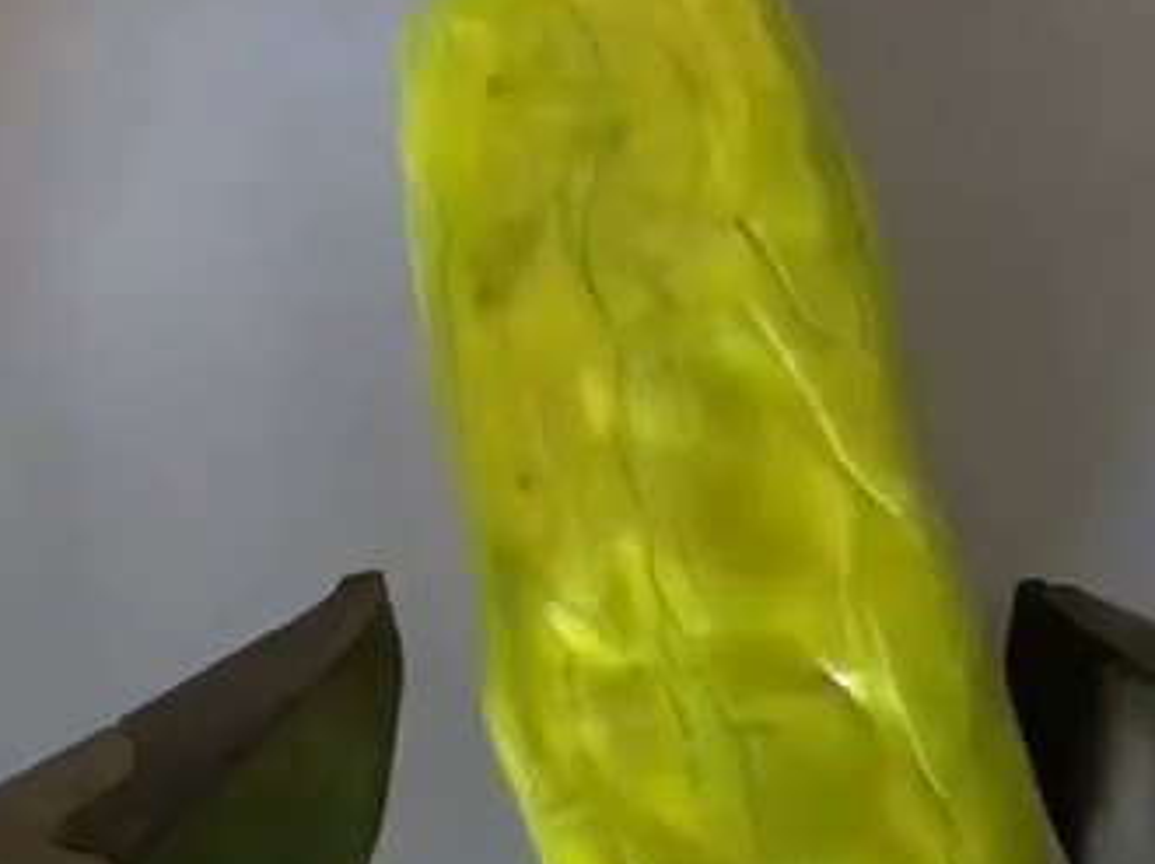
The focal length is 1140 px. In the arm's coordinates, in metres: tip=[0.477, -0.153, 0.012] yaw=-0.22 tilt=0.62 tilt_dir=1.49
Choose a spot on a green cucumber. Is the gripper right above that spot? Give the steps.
Green cucumber: pixel (687, 494)
Spot straight below the gripper: (713, 629)
Gap right in the picture: about -0.002 m
Gap up in the picture: about 0.010 m
Picture right, in the arm's axes = (cos(yaw), sin(yaw)) = (cos(-0.22), sin(-0.22)) = (0.976, -0.218)
Picture up, in the arm's axes = (-sin(yaw), cos(yaw)) = (0.218, 0.976)
Move = gap right * picture right + gap up * picture up = -0.002 * (0.976, -0.218) + 0.010 * (0.218, 0.976) = (0.000, 0.010) m
Target = tip + move = (0.477, -0.153) + (0.000, 0.010) = (0.477, -0.143) m
Length of the move = sqrt(0.000^2 + 0.010^2) = 0.010 m
Lined up (within 0.02 m)? 0.010 < 0.02, so yes
